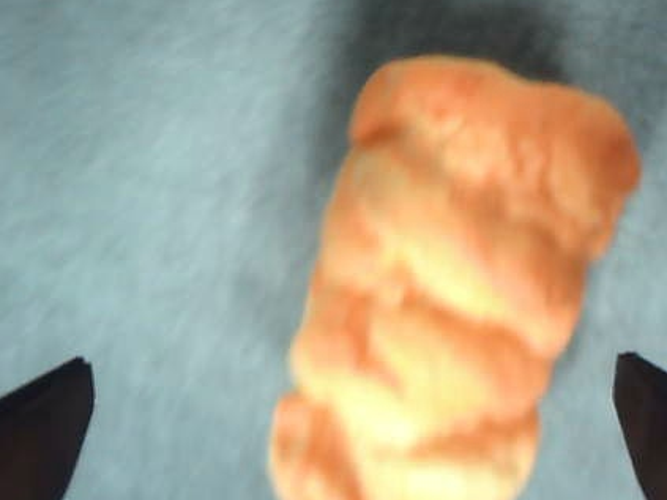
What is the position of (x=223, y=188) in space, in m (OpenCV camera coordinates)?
(-0.028, -0.016, 0.183)

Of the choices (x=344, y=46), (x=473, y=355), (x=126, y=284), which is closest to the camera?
(x=473, y=355)

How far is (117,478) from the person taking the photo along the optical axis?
8.60 inches

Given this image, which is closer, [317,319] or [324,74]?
[317,319]

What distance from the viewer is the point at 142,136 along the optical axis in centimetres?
18.4

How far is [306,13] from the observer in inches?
6.51

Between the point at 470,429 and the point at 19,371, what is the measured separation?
142 millimetres

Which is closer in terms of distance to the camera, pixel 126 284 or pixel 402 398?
pixel 402 398

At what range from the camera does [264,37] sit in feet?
0.56

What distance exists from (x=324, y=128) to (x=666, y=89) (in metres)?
0.08

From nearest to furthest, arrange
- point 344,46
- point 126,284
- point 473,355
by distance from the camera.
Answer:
point 473,355 → point 344,46 → point 126,284

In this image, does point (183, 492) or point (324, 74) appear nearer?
point (324, 74)

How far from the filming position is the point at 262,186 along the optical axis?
181 millimetres

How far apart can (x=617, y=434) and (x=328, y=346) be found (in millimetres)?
87

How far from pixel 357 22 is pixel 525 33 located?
1.52 inches

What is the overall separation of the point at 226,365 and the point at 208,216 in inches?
1.66

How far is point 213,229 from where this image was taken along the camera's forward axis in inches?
7.38

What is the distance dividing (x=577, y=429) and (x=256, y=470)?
89 millimetres

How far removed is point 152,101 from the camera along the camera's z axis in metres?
0.18

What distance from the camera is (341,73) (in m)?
0.17

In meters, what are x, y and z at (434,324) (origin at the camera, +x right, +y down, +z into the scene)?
(0.018, 0.013, 0.129)

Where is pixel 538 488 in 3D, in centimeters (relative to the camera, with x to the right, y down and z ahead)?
(5.4, 6.2, 18.9)

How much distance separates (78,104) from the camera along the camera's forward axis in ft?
0.61
